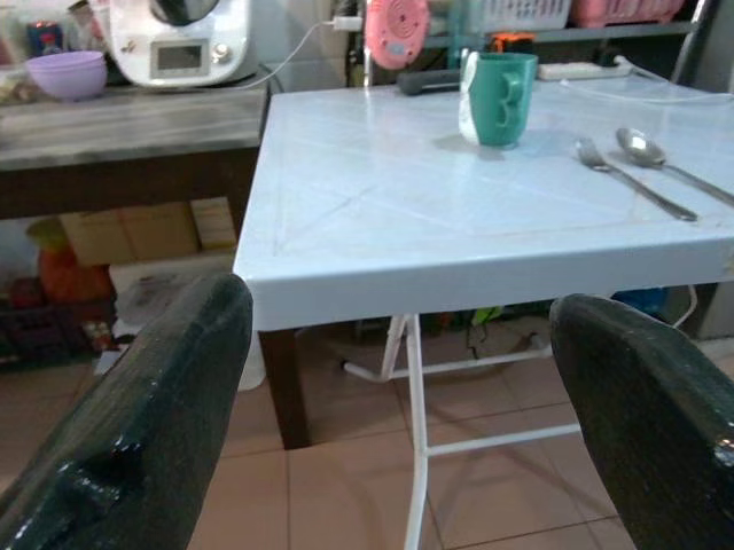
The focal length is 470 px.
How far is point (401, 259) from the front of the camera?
0.318 meters

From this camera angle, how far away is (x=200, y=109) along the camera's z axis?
816 mm

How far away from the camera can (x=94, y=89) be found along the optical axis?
955mm

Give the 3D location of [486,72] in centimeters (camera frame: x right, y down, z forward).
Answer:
(12.1, -21.1, 48.7)

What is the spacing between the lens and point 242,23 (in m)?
0.965

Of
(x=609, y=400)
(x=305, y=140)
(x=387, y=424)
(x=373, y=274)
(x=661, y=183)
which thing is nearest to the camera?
(x=609, y=400)

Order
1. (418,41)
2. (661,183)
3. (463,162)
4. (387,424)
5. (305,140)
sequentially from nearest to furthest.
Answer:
(661,183), (463,162), (305,140), (418,41), (387,424)

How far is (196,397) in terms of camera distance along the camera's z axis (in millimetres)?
70

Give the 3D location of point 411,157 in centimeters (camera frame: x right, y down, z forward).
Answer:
(4.4, -13.0, 51.8)

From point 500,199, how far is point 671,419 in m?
0.359

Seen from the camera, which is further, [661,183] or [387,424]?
[387,424]

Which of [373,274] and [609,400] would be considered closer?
[609,400]

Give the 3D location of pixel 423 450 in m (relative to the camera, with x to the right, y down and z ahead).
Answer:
(0.098, 0.332, 0.871)

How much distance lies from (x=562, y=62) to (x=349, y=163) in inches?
29.96

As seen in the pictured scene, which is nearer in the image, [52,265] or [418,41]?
[418,41]

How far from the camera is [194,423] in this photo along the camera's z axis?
0.230 ft

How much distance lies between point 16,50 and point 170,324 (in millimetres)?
1427

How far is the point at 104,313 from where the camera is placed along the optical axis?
1.300 meters

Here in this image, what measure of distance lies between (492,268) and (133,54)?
0.968 meters

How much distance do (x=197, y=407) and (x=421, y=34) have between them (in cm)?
96.9

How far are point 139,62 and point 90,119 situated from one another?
0.734ft

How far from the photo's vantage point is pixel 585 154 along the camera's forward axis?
19.08 inches

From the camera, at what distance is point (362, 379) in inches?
48.83
